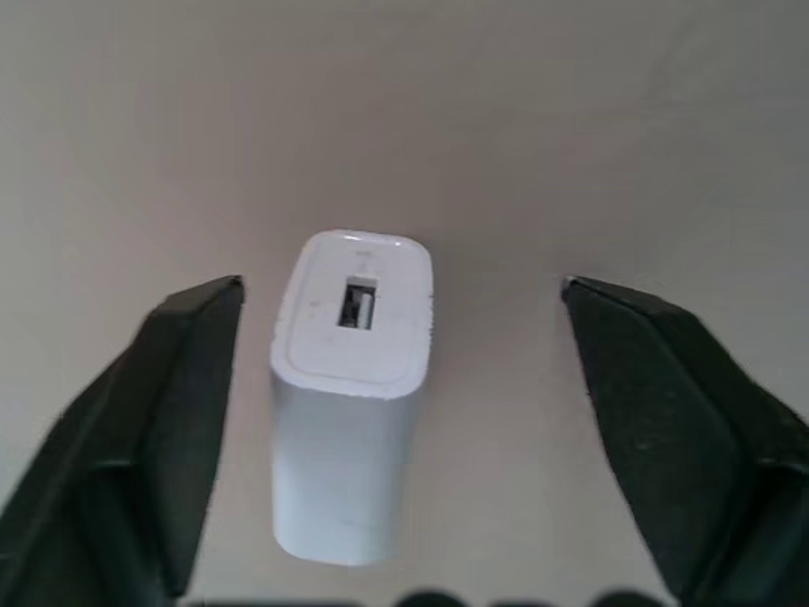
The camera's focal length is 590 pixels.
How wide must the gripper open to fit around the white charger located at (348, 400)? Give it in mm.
21 millimeters
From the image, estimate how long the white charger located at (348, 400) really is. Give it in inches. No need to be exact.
2 inches
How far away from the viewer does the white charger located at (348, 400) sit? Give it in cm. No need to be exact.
9 centimeters
